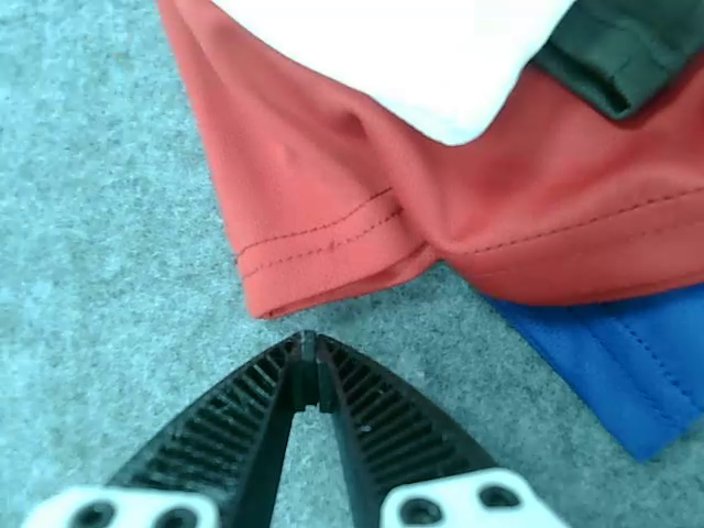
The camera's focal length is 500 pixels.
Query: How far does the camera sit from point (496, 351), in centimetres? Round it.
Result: roughly 14 centimetres
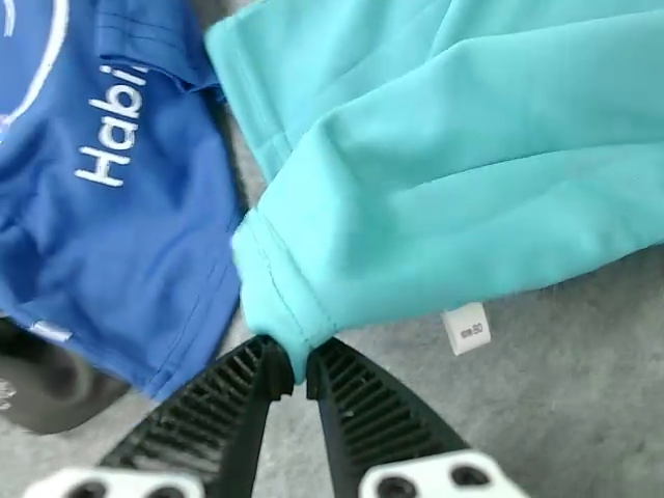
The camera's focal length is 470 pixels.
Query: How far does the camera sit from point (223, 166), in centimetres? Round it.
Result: roughly 23 centimetres
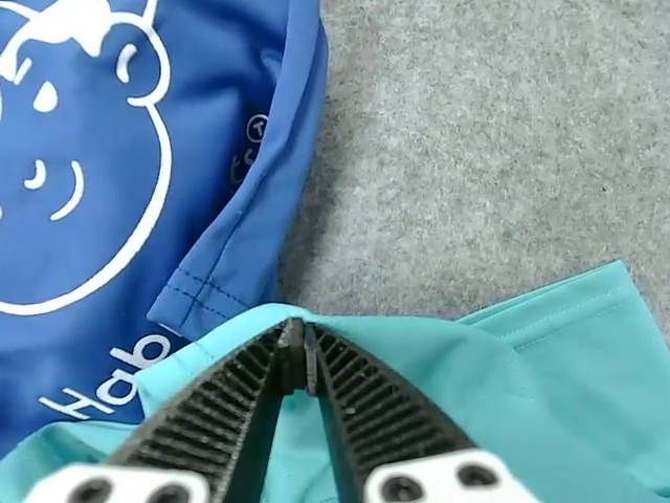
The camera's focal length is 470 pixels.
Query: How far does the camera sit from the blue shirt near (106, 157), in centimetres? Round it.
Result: roughly 15 centimetres
